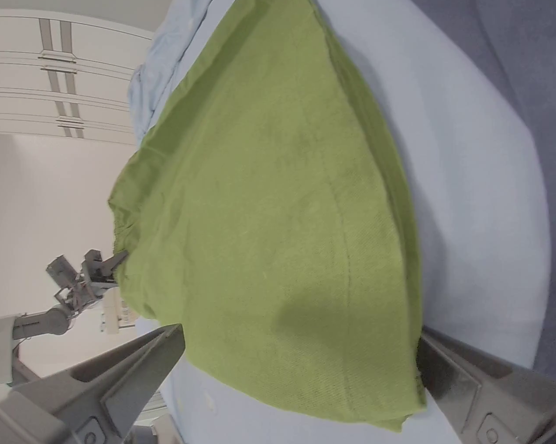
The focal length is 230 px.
Tell me the distance between the camera and the spot at 443,181. I need it in centimeters. Use a full sentence.
The z-distance from the camera to the spot at 443,181 is 6.6 cm.
From the camera's viewpoint, is the spot at 363,138 closer in than the spot at 133,398? (yes/no)
No
what is distance of the spot at 402,174 to the camera
I need it in centimeters. Use a full sentence.
The distance from the camera to the spot at 402,174 is 7.5 cm.
Less than 6 cm between the lens and the spot at 257,231? (yes/no)
No
depth from camera for the spot at 156,359
I need it in centimeters. Use a full sentence.
The z-distance from the camera to the spot at 156,359 is 6.9 cm.
Give me the range from the camera to the spot at 195,28. I need it in centimeters. Use a full sentence.
The spot at 195,28 is at a depth of 33.7 cm.
